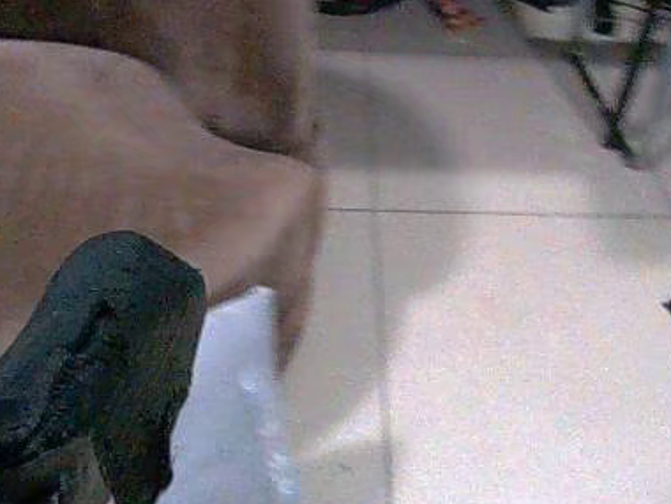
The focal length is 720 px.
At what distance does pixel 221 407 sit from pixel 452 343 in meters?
0.503

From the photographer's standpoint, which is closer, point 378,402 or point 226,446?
point 226,446

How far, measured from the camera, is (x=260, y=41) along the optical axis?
660 millimetres

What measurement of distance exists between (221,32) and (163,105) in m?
0.149

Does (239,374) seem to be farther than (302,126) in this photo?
No

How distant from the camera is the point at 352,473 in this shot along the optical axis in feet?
2.875

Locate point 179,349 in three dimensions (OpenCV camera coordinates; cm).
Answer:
(-2.0, 1.2, 9.3)

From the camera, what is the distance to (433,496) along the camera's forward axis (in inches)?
33.81

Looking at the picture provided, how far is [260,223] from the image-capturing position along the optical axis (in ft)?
2.250

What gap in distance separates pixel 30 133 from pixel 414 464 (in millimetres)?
570

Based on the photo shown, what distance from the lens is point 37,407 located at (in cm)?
6.4

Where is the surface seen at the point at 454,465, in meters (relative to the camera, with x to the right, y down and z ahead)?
(0.147, 0.262, 0.884)

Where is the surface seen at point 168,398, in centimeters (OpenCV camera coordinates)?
(-2.0, 1.8, 8.9)

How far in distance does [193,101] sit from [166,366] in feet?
2.302

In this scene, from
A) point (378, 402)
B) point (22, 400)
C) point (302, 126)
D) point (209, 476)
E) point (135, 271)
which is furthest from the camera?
point (378, 402)

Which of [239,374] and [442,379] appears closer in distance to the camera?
[239,374]

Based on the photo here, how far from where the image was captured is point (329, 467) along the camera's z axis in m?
0.883

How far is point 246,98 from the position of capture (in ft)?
2.293

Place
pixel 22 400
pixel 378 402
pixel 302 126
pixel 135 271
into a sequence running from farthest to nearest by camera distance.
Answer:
pixel 378 402
pixel 302 126
pixel 135 271
pixel 22 400

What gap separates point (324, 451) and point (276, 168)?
37.0cm

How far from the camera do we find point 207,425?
569 mm

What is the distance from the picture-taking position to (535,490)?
0.865 meters

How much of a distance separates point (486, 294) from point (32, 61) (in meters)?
0.683
